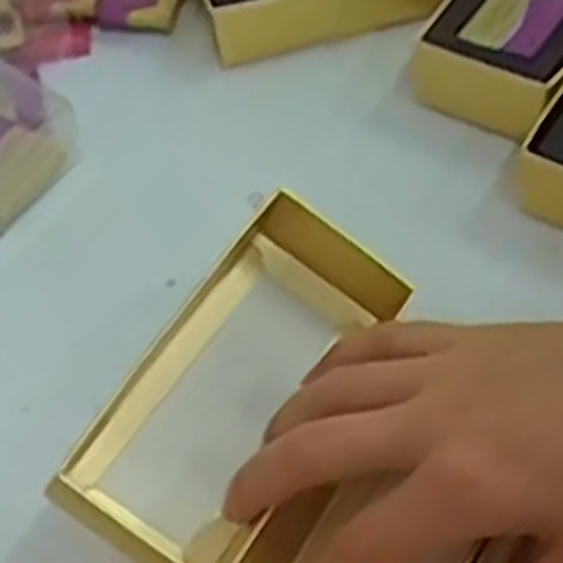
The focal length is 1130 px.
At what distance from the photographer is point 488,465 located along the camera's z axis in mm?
275

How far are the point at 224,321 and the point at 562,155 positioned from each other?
0.124 metres

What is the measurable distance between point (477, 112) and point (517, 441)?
6.88 inches

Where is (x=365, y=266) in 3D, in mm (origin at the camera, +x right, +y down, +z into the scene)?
(27, -5, 358)

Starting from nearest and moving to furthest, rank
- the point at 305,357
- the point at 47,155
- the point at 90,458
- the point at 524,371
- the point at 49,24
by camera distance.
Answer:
the point at 524,371 → the point at 90,458 → the point at 305,357 → the point at 47,155 → the point at 49,24

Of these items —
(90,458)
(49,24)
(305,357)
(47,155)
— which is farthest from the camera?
(49,24)

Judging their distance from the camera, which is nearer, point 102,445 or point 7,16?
point 102,445

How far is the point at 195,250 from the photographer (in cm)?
38.6

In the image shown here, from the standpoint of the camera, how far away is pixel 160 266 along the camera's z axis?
388 millimetres

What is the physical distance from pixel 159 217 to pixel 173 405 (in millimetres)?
69

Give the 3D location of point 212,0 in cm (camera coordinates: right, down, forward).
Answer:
(-2.6, -10.8, 44.4)

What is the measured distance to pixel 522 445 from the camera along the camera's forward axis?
27.3cm

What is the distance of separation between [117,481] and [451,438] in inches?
4.38

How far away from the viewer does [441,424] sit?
28.2 centimetres

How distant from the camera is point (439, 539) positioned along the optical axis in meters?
0.283

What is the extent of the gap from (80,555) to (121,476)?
1.18 inches

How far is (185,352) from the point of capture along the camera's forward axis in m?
0.360

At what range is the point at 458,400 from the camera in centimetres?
28.5

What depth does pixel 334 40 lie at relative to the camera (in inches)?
17.90

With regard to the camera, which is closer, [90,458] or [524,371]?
[524,371]

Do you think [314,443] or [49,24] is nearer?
[314,443]

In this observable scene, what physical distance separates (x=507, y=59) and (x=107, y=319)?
0.549 feet

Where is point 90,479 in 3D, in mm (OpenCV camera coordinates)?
(-56, 59, 336)
